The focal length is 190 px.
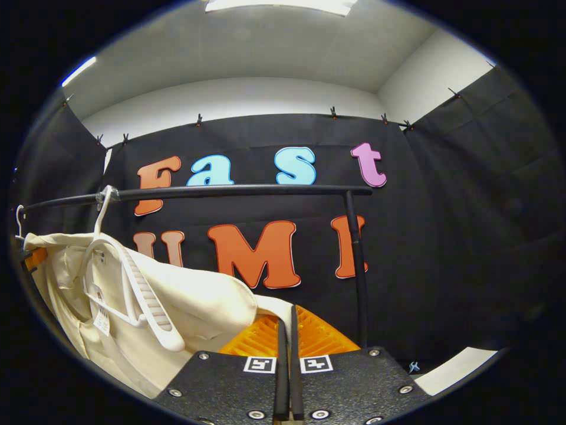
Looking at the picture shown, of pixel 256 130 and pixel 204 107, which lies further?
pixel 204 107

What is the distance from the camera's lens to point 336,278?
0.754 meters

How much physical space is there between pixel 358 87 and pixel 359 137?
149.7 cm

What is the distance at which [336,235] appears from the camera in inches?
31.49

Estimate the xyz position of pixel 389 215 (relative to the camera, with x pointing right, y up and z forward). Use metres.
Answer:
(0.554, -0.013, 0.871)

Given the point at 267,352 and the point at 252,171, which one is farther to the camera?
the point at 252,171

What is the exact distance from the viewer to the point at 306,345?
0.079 metres

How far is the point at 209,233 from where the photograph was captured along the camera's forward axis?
770 millimetres

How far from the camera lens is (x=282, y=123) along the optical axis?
3.332ft

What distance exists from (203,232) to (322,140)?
83.3 cm

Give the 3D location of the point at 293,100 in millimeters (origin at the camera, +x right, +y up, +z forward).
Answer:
(87, 1111, 1369)

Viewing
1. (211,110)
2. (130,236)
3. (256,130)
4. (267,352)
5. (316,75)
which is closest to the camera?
(267,352)

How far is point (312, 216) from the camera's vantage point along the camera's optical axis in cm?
81.8

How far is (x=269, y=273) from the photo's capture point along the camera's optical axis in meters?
0.742

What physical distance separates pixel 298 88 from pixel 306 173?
1.251 m

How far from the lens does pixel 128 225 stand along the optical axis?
77.1 centimetres

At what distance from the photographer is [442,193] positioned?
86.1cm

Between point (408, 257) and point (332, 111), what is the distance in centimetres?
114.2

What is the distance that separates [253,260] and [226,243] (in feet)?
0.459

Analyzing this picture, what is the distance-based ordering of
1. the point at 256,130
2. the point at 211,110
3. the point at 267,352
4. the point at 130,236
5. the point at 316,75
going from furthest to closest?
the point at 316,75 → the point at 211,110 → the point at 256,130 → the point at 130,236 → the point at 267,352

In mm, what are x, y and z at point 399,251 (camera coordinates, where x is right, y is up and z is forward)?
(601, -226, 820)

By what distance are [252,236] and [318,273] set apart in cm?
33.2

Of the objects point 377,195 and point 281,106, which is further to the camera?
point 281,106
